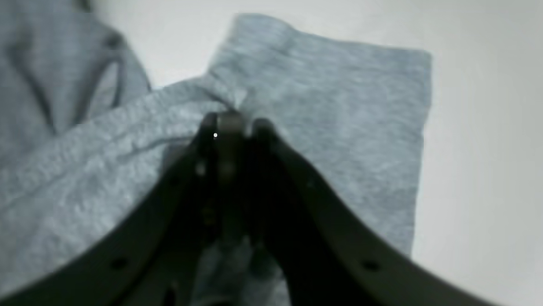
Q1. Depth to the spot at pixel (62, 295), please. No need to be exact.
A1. Roughly 2 inches

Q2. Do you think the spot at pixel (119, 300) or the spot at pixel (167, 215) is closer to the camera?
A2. The spot at pixel (119, 300)

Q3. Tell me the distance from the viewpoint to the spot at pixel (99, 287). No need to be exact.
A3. Roughly 2 inches

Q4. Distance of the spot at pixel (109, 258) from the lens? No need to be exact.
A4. Roughly 2 inches

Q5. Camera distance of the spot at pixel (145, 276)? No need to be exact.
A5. Roughly 2 inches

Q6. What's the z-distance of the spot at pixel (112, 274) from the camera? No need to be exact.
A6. Roughly 2 inches

